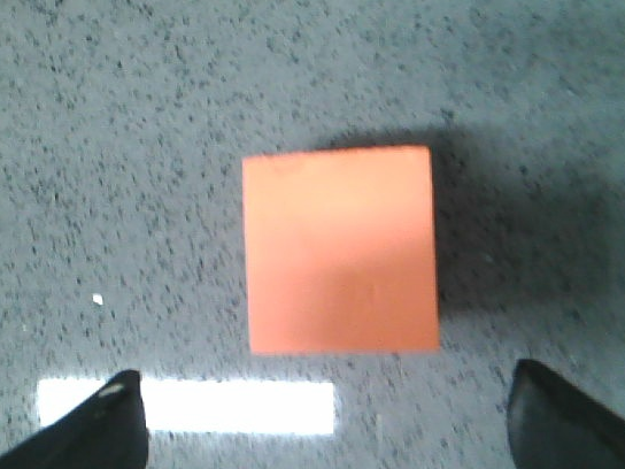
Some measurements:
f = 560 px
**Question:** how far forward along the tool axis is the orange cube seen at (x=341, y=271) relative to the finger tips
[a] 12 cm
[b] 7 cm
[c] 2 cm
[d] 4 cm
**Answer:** [b] 7 cm

